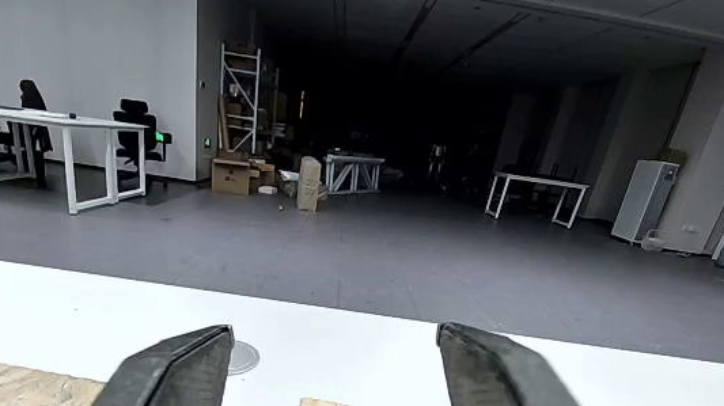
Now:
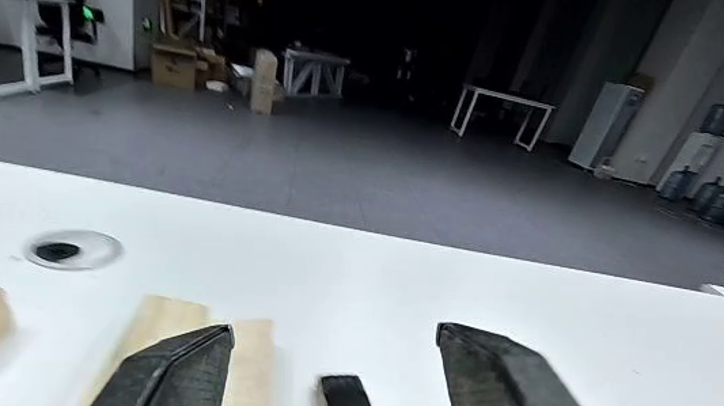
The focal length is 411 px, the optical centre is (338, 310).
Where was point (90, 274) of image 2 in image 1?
[240, 378]
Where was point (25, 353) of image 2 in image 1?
out of view
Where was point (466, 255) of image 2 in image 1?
[558, 344]
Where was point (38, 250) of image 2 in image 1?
hidden
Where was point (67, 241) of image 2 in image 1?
hidden
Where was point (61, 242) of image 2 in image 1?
hidden
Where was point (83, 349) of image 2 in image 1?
out of view
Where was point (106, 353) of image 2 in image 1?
out of view
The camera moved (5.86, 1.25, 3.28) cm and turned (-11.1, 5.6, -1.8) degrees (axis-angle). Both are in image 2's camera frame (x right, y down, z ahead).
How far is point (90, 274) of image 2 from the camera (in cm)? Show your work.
Same point in image 1: (240, 378)
Lens distortion: small
Corrected for the turn = (240, 378) rotated by (11.1, -5.6, 1.8) degrees = (197, 295)
Disparity in x = 197 - 90 = 107 px
Pixels from centre = 197 - 338 = -141 px
Depth = (focal length * move right - pixels from centre * move ahead) / disparity = (411 * 5.86 - (-141) * 3.28) / 107 = (2408.46 - (-462.48)) / 107 = 2870.94 / 107 = 26.8 cm
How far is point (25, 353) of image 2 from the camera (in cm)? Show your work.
Same point in image 1: out of view, so can't triangulate
Estimated depth ≈ 20.1 cm
